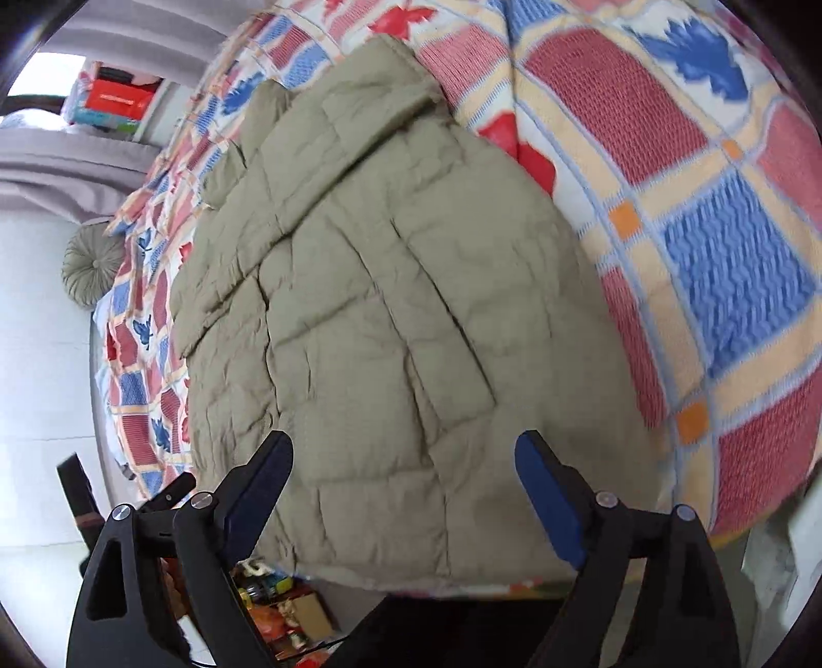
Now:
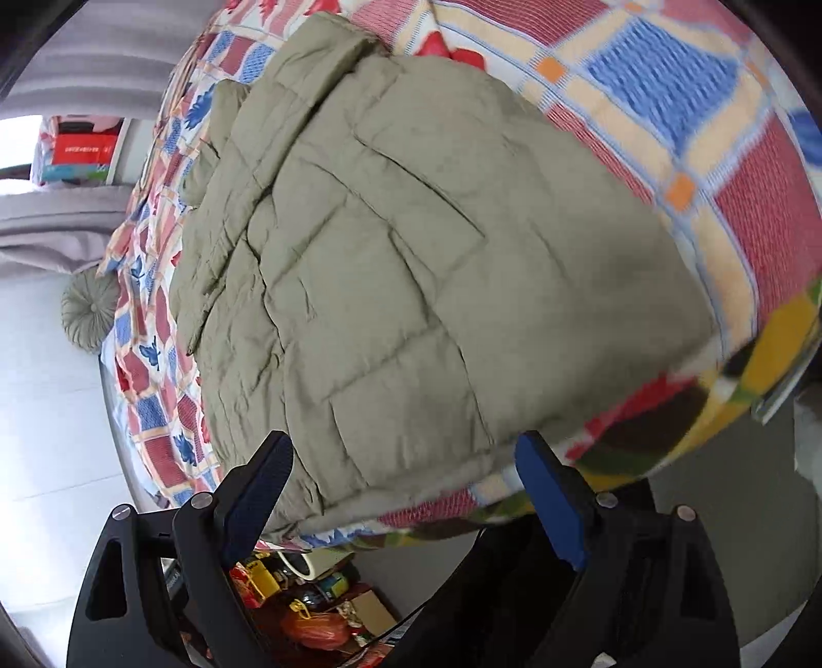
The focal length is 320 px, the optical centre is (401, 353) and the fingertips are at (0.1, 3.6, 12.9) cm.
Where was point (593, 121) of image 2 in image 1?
[646, 305]
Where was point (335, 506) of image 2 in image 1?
[306, 563]
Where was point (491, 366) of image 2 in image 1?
[468, 525]
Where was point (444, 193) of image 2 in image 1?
[470, 338]
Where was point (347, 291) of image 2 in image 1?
[351, 394]
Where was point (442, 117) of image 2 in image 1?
[490, 244]
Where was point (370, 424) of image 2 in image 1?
[352, 523]
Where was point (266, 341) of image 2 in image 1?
[262, 398]
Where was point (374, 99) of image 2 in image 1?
[422, 184]
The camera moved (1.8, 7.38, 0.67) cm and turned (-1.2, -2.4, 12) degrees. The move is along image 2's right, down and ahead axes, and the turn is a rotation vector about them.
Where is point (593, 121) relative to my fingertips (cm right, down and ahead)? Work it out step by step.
Same point in image 1: (646, 305)
Lens distortion: too large to triangulate
Depth ~ 11.7 cm
Right of the camera ~ 10.7 cm
Down from the camera ~ -12.9 cm
From the fingertips = (right, down, depth) - fingertips = (10.7, -12.9, 11.7) - (0.1, 3.6, 12.9) = (10.6, -16.5, -1.2) cm
If I closed now, would that point be between the fingertips? no
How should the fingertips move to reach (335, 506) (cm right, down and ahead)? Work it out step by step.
Same point in image 1: (306, 563)
Lens distortion: too large to triangulate
Depth ~ 22.8 cm
Right of the camera ~ -5.2 cm
Down from the camera ~ 12.1 cm
From the fingertips = (right, down, depth) - fingertips = (-5.2, 12.1, 22.8) - (0.1, 3.6, 12.9) = (-5.3, 8.5, 9.9) cm
If I closed now, would that point be between the fingertips? no
